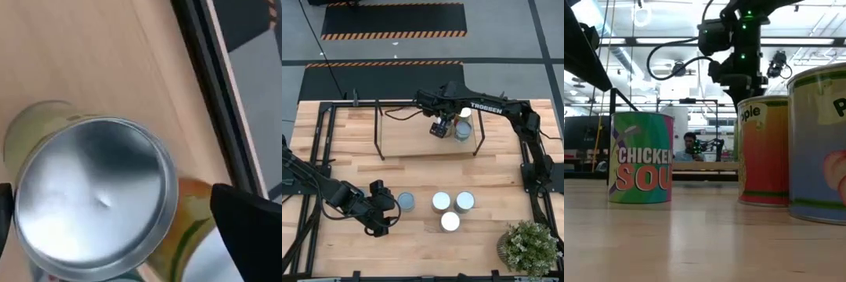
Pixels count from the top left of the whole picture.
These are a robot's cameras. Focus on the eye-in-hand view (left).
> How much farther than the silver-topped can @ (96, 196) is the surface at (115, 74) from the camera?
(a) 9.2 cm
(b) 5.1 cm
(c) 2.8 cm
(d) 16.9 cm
(a) 9.2 cm
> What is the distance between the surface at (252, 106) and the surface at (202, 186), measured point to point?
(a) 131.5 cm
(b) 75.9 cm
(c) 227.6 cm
(a) 131.5 cm
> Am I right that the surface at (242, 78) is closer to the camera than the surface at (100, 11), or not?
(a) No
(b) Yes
(a) No
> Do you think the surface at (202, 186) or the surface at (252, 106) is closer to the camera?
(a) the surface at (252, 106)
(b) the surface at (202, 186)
(b) the surface at (202, 186)
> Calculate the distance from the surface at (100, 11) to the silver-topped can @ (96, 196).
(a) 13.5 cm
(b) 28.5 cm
(a) 13.5 cm
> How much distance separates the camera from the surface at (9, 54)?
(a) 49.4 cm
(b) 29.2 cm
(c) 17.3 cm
(c) 17.3 cm
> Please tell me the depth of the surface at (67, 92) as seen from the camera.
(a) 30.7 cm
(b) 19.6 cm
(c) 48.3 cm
(b) 19.6 cm
